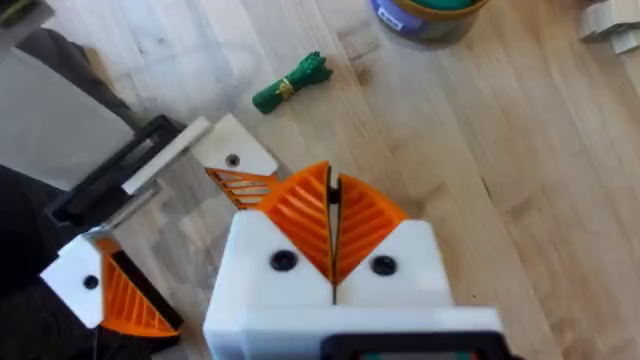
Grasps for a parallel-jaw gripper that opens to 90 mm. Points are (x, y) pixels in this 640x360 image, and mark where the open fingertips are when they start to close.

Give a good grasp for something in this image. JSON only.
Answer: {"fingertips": [[280, 71], [302, 99]]}

